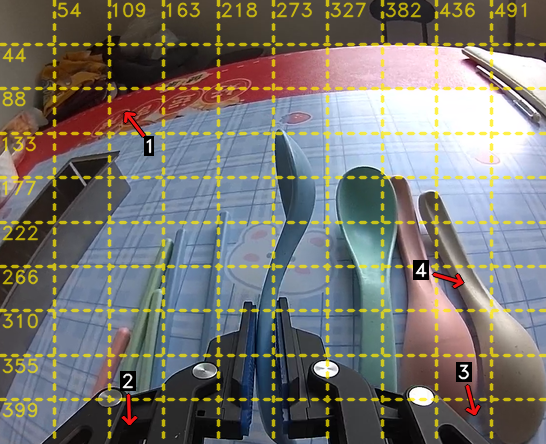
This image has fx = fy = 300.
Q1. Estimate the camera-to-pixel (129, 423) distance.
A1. 5.8 centimeters.

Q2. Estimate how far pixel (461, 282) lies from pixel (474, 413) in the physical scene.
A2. They're about 6.7 centimeters apart.

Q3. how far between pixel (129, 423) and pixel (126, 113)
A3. About 51.2 centimeters.

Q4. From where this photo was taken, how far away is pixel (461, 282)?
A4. The depth is 13.3 centimeters.

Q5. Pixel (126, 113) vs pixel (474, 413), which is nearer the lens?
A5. It looks like pixel (474, 413) is nearer.

